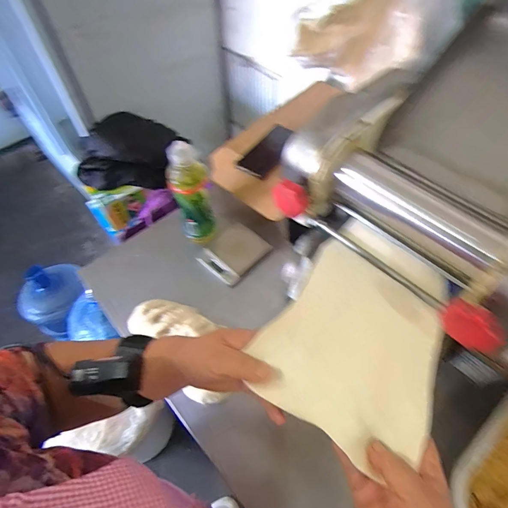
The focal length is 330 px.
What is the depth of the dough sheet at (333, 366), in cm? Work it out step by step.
Opposite edges: (254, 337), (421, 460)
True size: about 21.8 cm
Apparent size = sqrt((421 - 254)^2 + (460 - 337)^2) = 207 px
Depth = focal length * true size / apparent size = 330 * 21.8 / 207 = 34.8 cm
